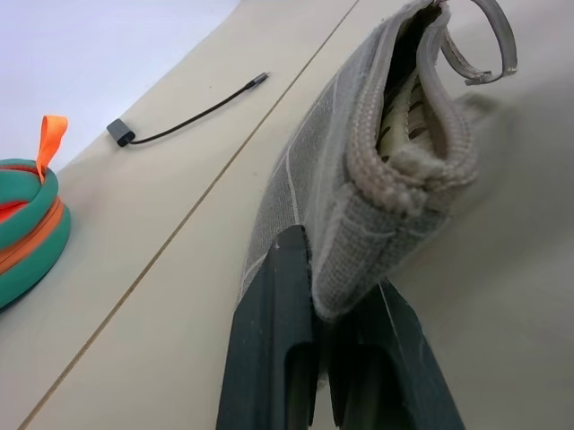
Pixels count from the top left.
Judging by eye, the spot at pixel (115, 303) is 241 mm from the camera.
Judging by eye, the spot at pixel (197, 228) is 252 mm from the camera.
The distance from the camera to the spot at pixel (131, 276) is 252 mm.
From the spot at pixel (115, 303) to the spot at pixel (197, 228) it is 75 mm.
The camera is separated from the spot at pixel (65, 387) by 215 mm.
Depth-wise, of the spot at pixel (18, 305) and the spot at pixel (421, 61), the nearer is the spot at pixel (421, 61).
The distance from the camera to the spot at pixel (311, 310) is 61 mm.
